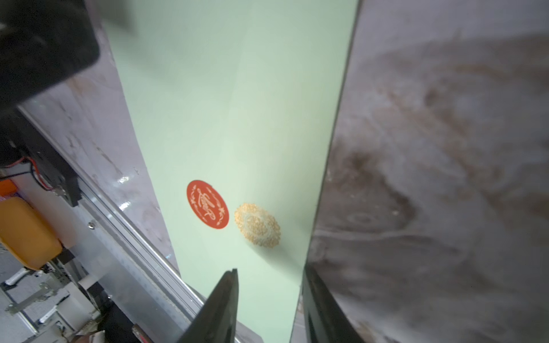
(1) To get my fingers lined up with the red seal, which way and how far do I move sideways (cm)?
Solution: left: 3.6
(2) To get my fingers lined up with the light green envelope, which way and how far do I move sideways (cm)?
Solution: left: 1.4
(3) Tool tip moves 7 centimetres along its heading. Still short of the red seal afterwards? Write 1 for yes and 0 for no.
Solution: 0
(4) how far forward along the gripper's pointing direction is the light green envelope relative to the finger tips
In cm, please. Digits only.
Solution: 1.2
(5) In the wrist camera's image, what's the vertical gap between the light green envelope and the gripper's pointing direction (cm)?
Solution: up: 8.6
